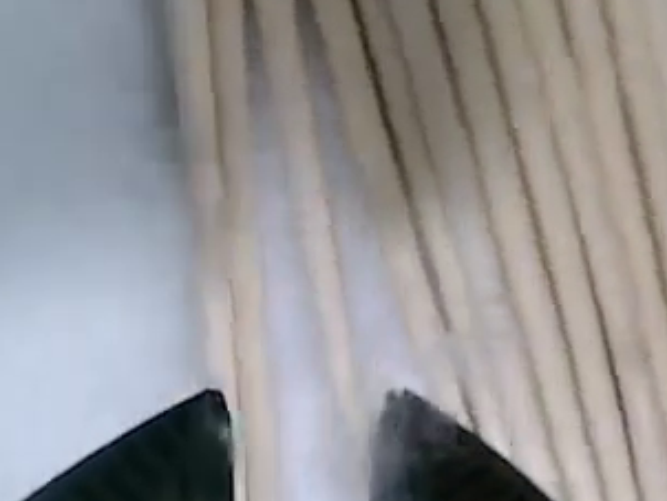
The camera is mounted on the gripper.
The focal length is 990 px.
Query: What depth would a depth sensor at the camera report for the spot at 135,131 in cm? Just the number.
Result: 15.2
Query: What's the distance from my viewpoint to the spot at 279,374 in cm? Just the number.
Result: 16.3
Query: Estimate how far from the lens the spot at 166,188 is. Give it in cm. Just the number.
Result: 15.5
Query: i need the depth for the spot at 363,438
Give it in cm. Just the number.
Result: 16.8
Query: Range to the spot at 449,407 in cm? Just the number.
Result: 16.7
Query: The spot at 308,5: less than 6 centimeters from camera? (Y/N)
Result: N.
